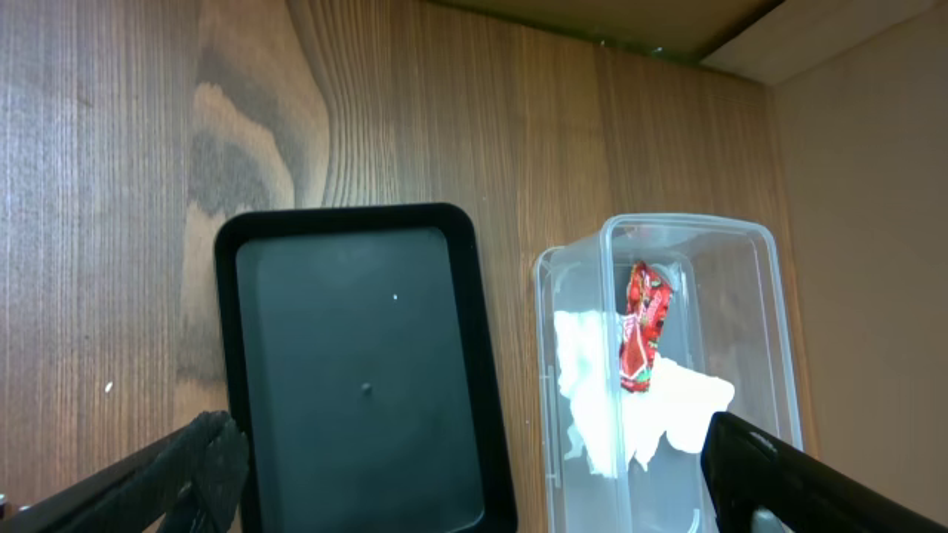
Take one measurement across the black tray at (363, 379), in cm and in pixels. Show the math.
Actual size ≈ 19.9 cm
Edges: (228, 387), (491, 360)
Size in the image = √((491 − 228)² + (387 − 360)²) = 264 px
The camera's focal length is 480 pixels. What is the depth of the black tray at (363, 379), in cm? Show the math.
Depth = focal length × actual size ÷ size in the image = 480 × 19.9 ÷ 264 = 36.2 cm
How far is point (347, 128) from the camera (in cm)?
39.9
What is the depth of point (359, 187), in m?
0.394
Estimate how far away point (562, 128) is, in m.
0.480
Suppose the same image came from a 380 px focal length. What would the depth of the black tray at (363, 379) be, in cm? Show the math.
Depth = focal length × actual size ÷ size in the image = 380 × 19.9 ÷ 264 = 28.6 cm
